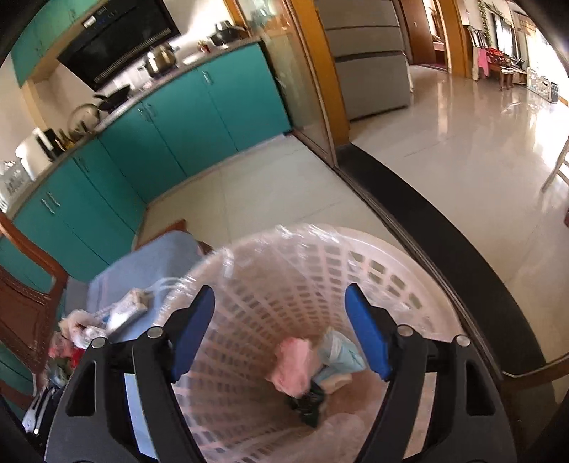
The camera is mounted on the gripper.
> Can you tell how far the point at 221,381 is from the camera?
22.7 centimeters
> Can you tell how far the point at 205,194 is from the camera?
133.7 centimeters
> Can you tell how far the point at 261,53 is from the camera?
106.4 centimeters
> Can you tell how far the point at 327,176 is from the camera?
106.8 centimeters
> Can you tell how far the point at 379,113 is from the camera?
141.7 centimeters
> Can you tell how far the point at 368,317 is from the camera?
8.3 centimeters
